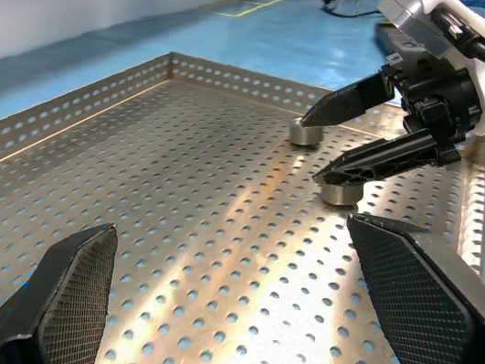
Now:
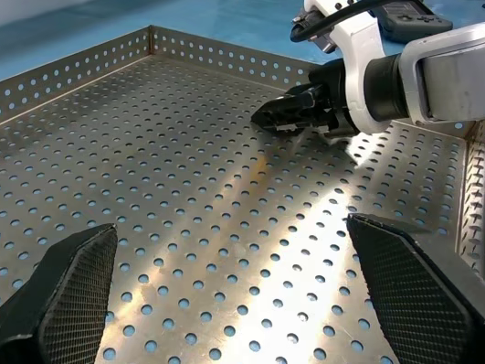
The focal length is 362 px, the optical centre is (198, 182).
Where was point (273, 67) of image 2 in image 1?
[286, 91]
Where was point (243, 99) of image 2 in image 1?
[258, 121]
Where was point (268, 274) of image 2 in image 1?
[286, 282]
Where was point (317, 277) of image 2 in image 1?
[331, 284]
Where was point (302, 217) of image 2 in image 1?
[316, 230]
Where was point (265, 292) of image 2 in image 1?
[284, 297]
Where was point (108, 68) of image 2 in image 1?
[131, 91]
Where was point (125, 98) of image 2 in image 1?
[148, 120]
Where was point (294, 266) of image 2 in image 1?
[310, 274]
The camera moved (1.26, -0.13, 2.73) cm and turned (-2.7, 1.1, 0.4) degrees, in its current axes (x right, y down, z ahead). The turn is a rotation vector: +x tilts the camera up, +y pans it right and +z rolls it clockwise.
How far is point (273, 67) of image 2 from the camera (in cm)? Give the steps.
Same point in image 1: (286, 91)
Lens distortion: small
Corrected for the turn = (286, 91) rotated by (2.7, -1.1, -0.4) degrees = (279, 72)
Shift in x = 279 - 273 = 6 px, too small to triangulate
Depth by eye ≈ 42.8 cm
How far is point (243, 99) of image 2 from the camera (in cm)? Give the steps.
Same point in image 1: (258, 121)
Lens distortion: small
Corrected for the turn = (258, 121) rotated by (2.7, -1.1, -0.4) degrees = (251, 103)
Shift in x = 251 - 243 = 8 px, too small to triangulate
Depth by eye ≈ 41.0 cm
